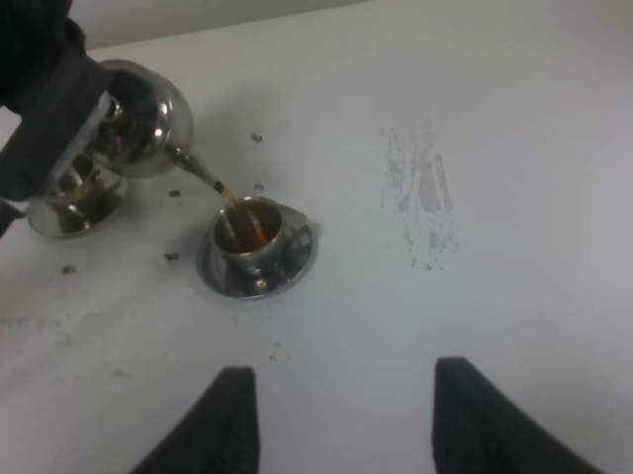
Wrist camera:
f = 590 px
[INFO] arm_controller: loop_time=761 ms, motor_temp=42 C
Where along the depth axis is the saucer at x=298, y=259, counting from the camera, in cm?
45.3
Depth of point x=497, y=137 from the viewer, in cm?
51.3
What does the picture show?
A gripper pours a brown liquid from a shiny metal pot into a metal cup on a saucer, on a worn white table.
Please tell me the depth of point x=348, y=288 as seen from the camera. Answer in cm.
43.9
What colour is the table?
White
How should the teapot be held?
Firmly, tilting it slowly to avoid spills.
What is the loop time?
761 ms
